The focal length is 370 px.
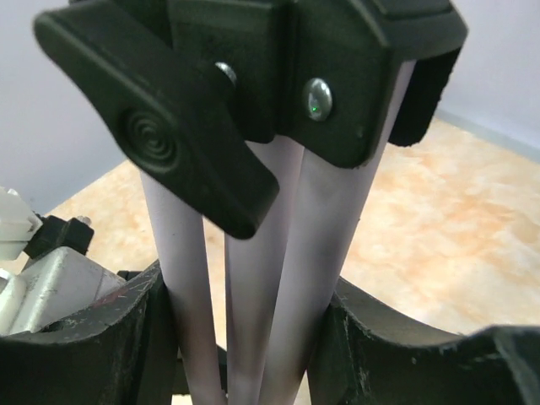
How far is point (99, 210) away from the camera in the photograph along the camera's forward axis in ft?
1.683

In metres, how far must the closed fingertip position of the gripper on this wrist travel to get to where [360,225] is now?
0.267

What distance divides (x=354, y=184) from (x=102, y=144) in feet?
2.020

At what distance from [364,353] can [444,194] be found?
0.371m

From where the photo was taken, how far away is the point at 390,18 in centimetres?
5.0

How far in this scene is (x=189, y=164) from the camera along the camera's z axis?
0.055 metres

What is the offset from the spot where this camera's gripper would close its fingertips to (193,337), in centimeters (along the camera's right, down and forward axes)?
(-1.2, 1.8, -4.3)

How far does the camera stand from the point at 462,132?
17.28 inches

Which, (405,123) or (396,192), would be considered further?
(396,192)

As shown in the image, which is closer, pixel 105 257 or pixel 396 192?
pixel 396 192

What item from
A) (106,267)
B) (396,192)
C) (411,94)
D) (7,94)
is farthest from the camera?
(7,94)

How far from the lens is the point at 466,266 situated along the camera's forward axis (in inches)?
13.37

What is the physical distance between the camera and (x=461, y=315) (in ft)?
1.029

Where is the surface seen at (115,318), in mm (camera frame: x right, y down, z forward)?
(-33, 25, 75)

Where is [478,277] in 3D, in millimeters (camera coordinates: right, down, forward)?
(186, 67, 330)

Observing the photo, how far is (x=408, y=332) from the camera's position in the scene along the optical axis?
6.8 cm

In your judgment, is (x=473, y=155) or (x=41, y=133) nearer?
(x=473, y=155)

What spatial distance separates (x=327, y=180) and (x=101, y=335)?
4.9cm

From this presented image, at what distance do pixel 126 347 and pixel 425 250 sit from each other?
340mm

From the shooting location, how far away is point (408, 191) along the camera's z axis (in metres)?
0.406

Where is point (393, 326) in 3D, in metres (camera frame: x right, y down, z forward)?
(0.025, 0.025, 0.074)

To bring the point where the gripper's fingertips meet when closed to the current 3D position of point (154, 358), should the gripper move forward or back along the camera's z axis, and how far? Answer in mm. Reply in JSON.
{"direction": "back", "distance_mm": 60}

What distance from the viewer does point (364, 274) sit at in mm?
358

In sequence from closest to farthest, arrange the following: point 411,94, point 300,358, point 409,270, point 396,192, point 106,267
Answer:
1. point 411,94
2. point 300,358
3. point 409,270
4. point 396,192
5. point 106,267

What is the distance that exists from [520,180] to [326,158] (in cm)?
40.2

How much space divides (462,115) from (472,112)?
0.038ft

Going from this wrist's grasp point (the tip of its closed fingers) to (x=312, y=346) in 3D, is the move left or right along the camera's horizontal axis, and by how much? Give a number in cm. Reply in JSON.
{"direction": "right", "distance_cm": 2.3}
